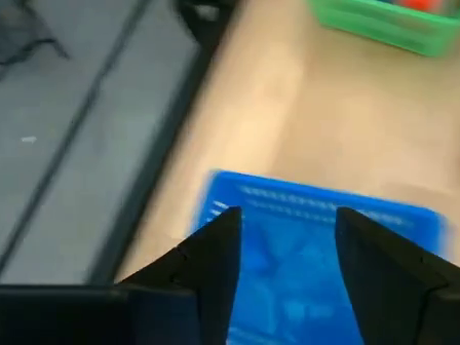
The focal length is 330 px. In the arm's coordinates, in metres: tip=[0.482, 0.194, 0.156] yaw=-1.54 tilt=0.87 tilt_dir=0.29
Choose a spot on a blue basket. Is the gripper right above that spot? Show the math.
Blue basket: at (320, 246)
Spot straight below the gripper: (333, 284)
Gap right in the image ≈ -0.006 m
Gap up in the image ≈ 0.027 m
Image right, in the arm's axes = (cos(yaw), sin(yaw)) = (cos(-1.54), sin(-1.54)) = (0.031, -1.000)
Image up, in the arm's axes = (-sin(yaw), cos(yaw)) = (1.000, 0.031)
Move = gap right × image right + gap up × image up = -0.006 × (0.031, -1.000) + 0.027 × (1.000, 0.031) = (0.027, 0.007) m
New position = tip + move = (0.482, 0.194) + (0.027, 0.007) = (0.509, 0.201) m
Distance to move = √(0.027² + 0.007²) = 0.028 m
Lined up (within 0.02 m)? 0.028 ≥ 0.02, so no
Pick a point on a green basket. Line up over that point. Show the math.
Green basket: at (387, 22)
Spot straight below the gripper: (333, 284)
Gap right in the image ≈ 0.070 m
Gap up in the image ≈ 0.197 m
Image right, in the arm's axes = (cos(yaw), sin(yaw)) = (cos(-1.54), sin(-1.54)) = (0.031, -1.000)
Image up, in the arm's axes = (-sin(yaw), cos(yaw)) = (1.000, 0.031)
Move = gap right × image right + gap up × image up = 0.070 × (0.031, -1.000) + 0.197 × (1.000, 0.031) = (0.199, -0.064) m
New position = tip + move = (0.482, 0.194) + (0.199, -0.064) = (0.681, 0.130) m
Distance to move = √(0.199² + (-0.064)²) = 0.209 m
Lined up before moving (within 0.02 m)? 0.209 ≥ 0.02, so no
